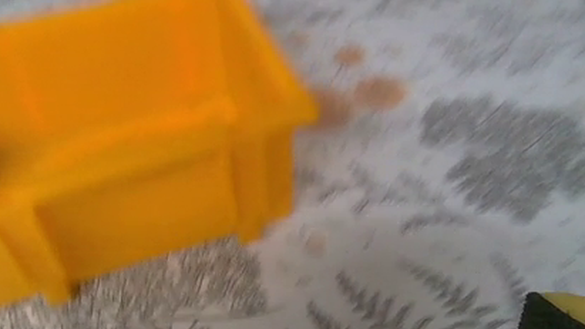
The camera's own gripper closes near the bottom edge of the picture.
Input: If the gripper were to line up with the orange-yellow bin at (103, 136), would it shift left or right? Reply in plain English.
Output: With respect to the fingers, the orange-yellow bin at (103, 136) is located on the left.
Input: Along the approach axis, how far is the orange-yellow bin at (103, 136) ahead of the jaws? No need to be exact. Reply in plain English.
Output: The axial distance from the jaws to the orange-yellow bin at (103, 136) is 22 centimetres.
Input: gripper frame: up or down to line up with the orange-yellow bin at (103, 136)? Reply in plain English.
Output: In gripper coordinates, pointing straight at the orange-yellow bin at (103, 136) requires the gripper to move down.
